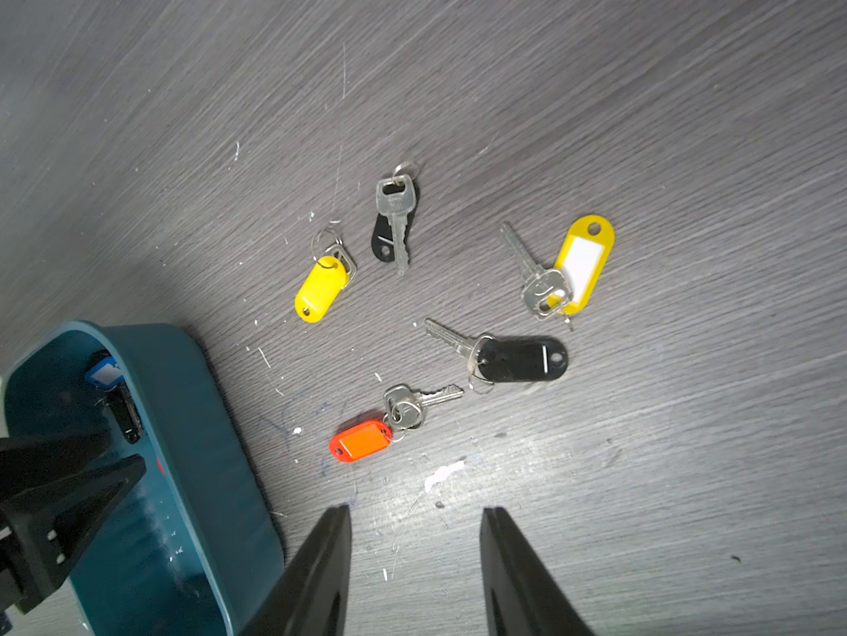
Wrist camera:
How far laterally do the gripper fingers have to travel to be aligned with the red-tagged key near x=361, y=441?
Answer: left 4.6 centimeters
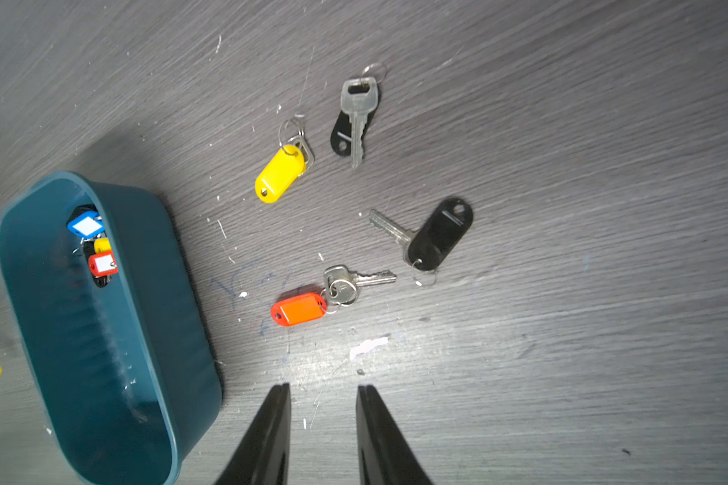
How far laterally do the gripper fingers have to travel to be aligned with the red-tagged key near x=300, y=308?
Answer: left 2.7 centimeters
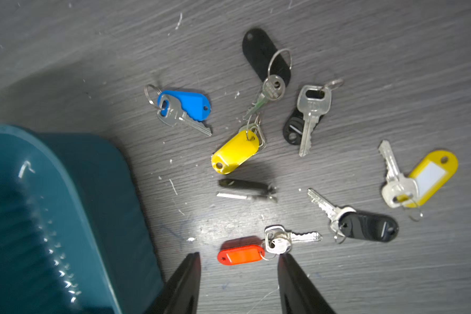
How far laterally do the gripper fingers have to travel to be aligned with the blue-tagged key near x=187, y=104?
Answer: left 5.3 centimeters
